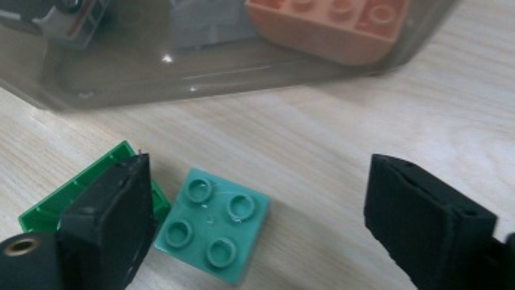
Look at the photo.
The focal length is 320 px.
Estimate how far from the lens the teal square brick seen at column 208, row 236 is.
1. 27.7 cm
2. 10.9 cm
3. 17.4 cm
2
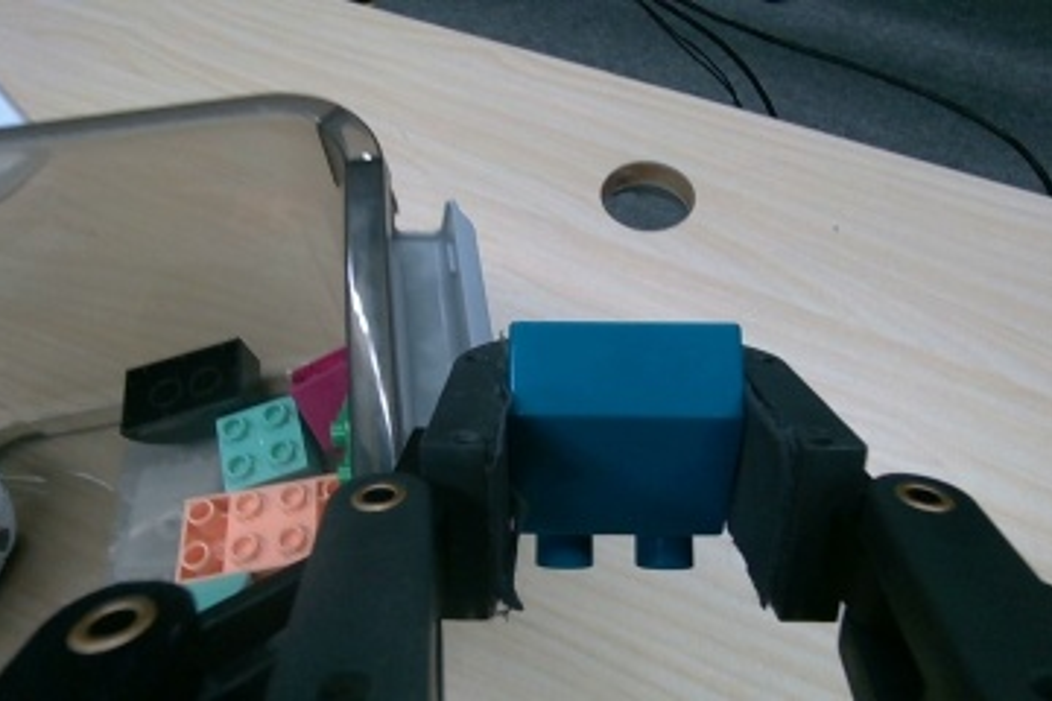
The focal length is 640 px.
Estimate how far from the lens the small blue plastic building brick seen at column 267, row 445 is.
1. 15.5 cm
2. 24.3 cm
2
